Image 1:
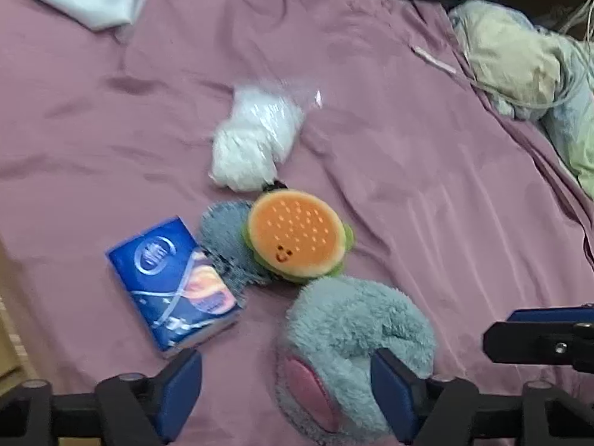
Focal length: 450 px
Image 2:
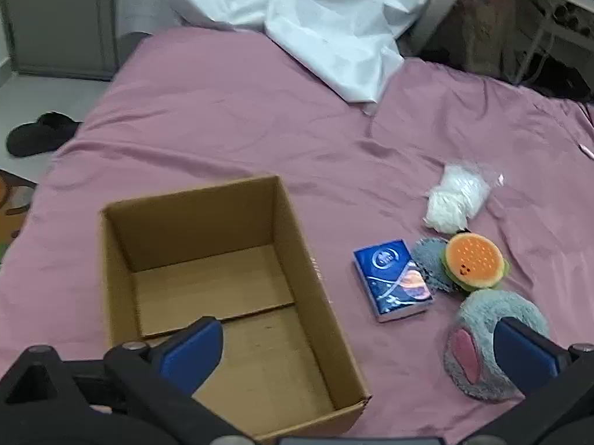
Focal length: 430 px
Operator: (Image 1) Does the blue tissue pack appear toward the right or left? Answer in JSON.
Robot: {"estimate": "left"}
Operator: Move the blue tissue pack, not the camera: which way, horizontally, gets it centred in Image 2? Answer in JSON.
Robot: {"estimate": "left"}
